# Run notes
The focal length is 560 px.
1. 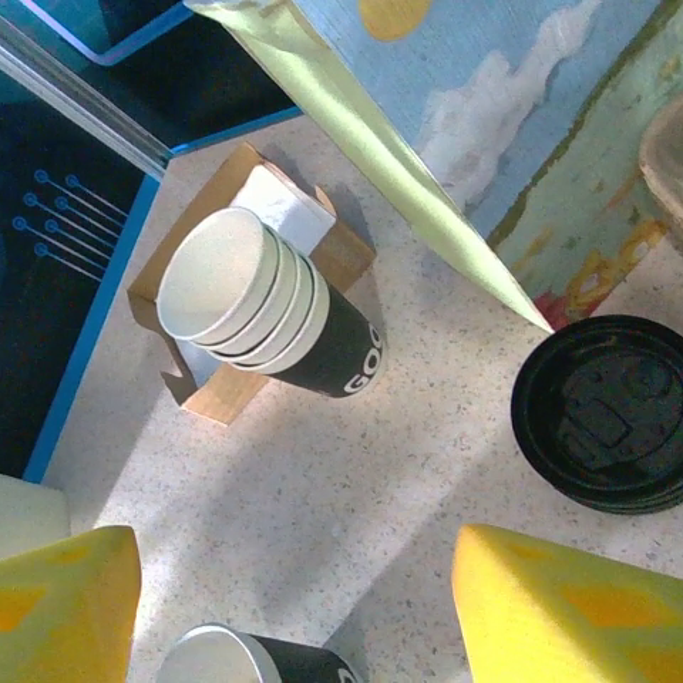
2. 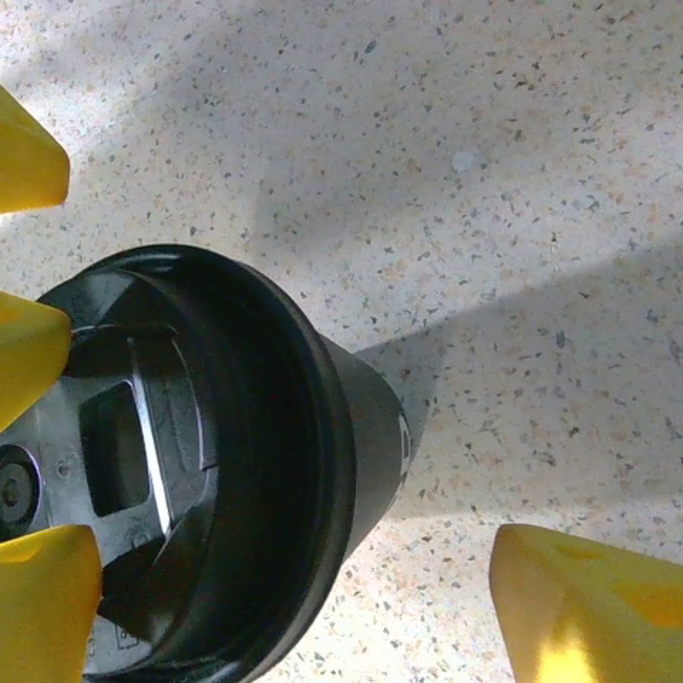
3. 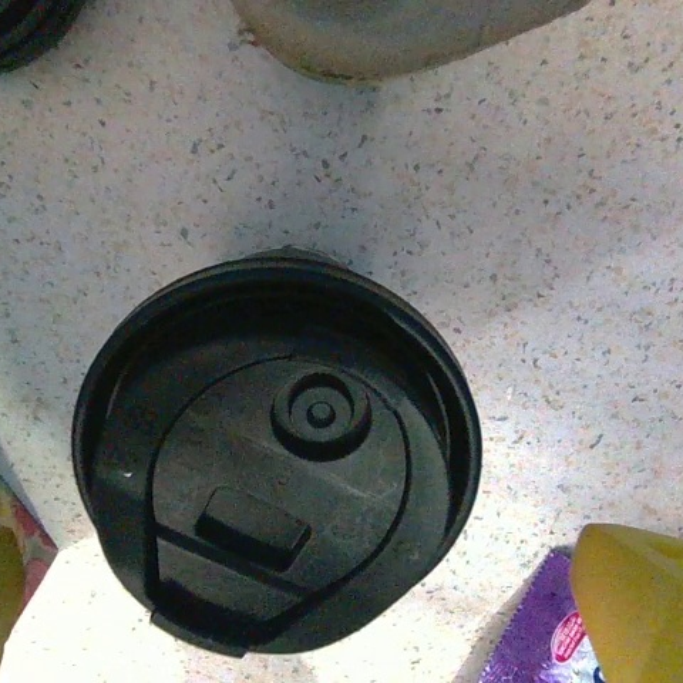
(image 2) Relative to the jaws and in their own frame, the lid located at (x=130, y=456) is three centimetres left, one centimetre up and one centimetre forward.
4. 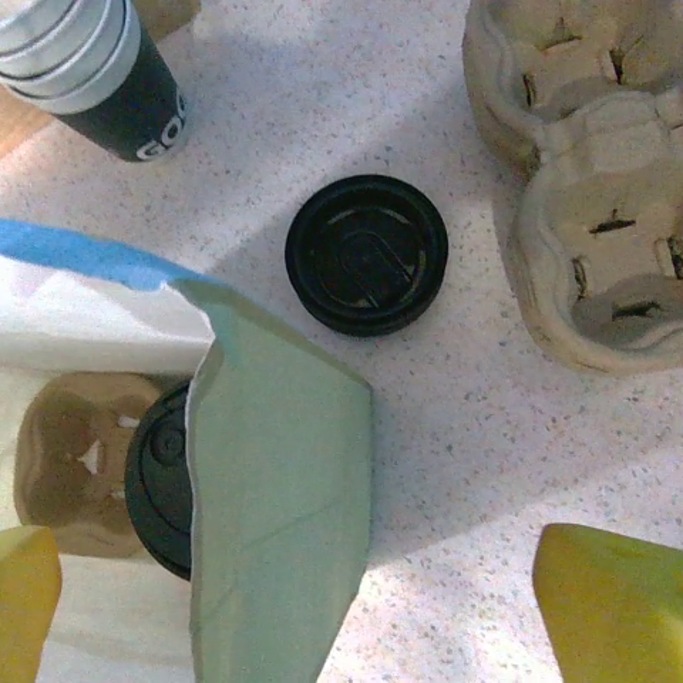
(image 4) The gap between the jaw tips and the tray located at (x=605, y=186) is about twenty-five centimetres.
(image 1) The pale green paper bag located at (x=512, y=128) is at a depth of twenty-three centimetres.
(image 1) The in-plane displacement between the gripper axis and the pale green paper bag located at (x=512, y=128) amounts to nine centimetres right and five centimetres up.
